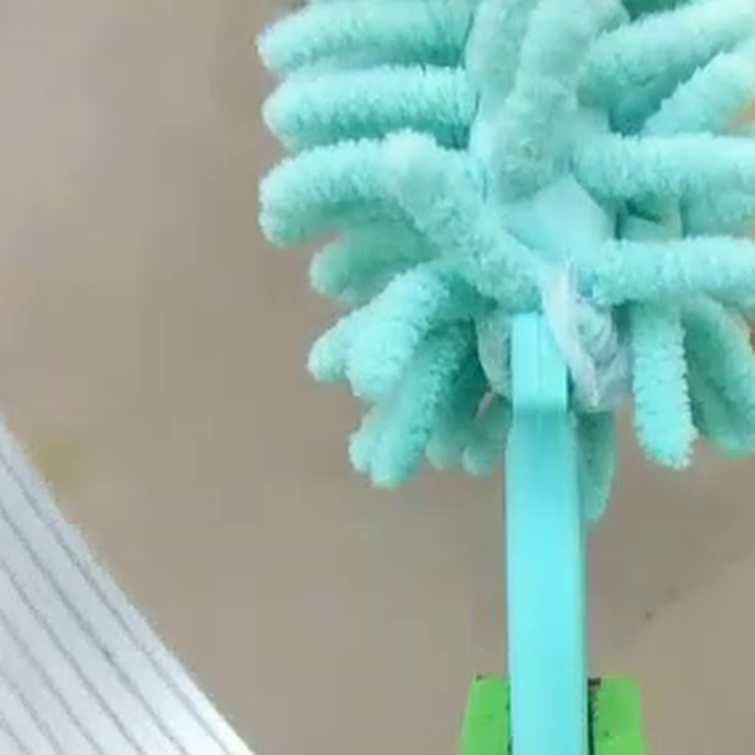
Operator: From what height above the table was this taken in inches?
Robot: approx. 25.4in
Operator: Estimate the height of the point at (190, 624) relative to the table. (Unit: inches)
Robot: approx. 0.0in
